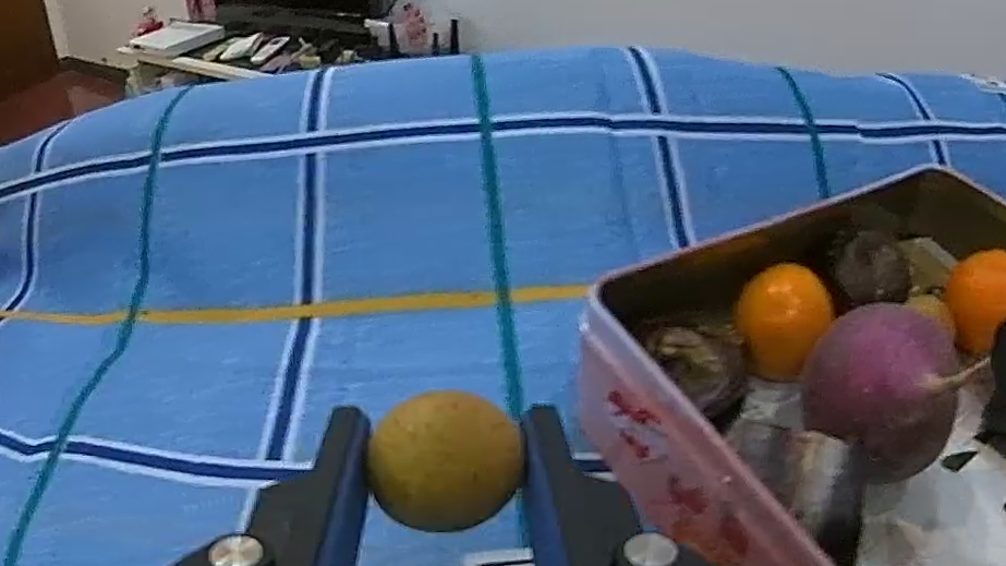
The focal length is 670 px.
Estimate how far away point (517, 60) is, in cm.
31.1
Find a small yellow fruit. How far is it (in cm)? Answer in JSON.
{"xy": [446, 461], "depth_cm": 10.3}
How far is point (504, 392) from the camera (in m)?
0.22
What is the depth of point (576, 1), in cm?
140.2
